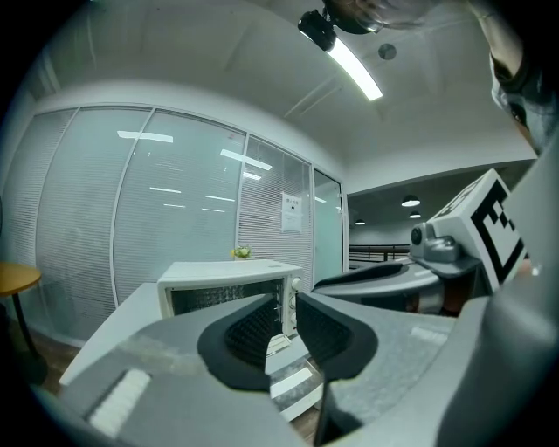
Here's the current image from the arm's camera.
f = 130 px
Determine the distance from the surface at x=305, y=168 to the surface at x=296, y=192. (in mm)
456

Which is the closer of the two, the door at x=229, y=294 or the surface at x=187, y=257?
door at x=229, y=294

Is the surface at x=296, y=192 nearer the camera than the surface at x=186, y=301 is?
no

